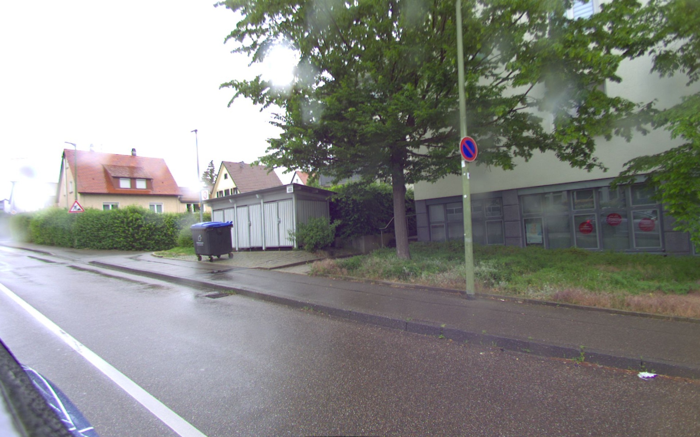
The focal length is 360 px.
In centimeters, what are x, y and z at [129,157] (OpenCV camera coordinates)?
(-2656, -718, 4487)

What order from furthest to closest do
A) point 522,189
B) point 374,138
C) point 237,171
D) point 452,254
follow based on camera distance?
1. point 237,171
2. point 522,189
3. point 452,254
4. point 374,138

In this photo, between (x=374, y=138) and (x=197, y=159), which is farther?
(x=197, y=159)

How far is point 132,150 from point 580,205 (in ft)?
161

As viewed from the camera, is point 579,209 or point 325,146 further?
point 579,209

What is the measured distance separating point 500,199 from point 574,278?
5.91m

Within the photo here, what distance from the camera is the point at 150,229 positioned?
71.3 ft

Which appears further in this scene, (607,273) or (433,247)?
(433,247)

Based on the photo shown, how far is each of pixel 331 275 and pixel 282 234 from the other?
198 inches

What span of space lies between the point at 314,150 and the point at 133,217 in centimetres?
1692

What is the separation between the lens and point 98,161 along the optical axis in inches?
1633

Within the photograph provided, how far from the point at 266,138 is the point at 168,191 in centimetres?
3985

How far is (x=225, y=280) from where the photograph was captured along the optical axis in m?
12.3

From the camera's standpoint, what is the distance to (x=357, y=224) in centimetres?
1355

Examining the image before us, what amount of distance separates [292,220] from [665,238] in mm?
10560

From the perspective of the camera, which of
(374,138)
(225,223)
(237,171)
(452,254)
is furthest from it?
(237,171)

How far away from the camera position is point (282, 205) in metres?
13.0

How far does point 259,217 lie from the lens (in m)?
13.9

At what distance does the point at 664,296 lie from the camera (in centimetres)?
539

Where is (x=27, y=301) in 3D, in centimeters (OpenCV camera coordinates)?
(-643, 166, 737)

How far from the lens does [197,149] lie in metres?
19.5

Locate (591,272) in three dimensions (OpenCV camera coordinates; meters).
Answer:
(4.71, 1.02, 6.95)

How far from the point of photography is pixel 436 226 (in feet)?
44.2
